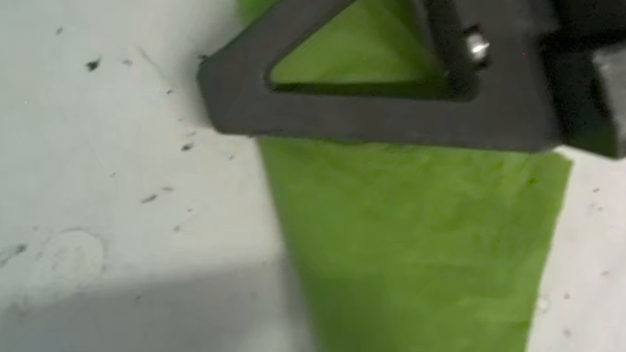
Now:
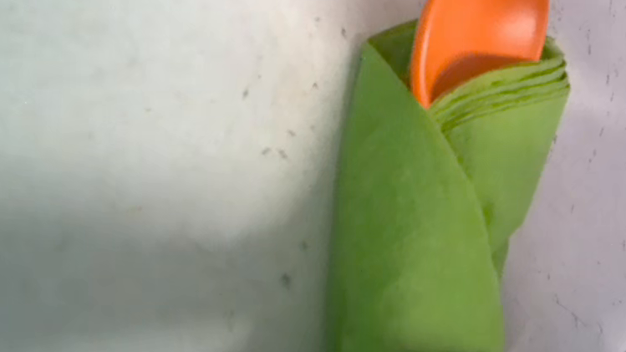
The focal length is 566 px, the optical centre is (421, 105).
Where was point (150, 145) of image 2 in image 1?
out of view
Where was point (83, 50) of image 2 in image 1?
out of view
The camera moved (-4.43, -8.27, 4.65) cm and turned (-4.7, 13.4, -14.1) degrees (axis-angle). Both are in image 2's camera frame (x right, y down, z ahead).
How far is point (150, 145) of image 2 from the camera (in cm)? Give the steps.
In image 1: out of view, so can't triangulate
Depth by eye ≈ 8.3 cm
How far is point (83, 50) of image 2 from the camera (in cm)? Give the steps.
In image 1: out of view, so can't triangulate
Depth by eye ≈ 7.8 cm
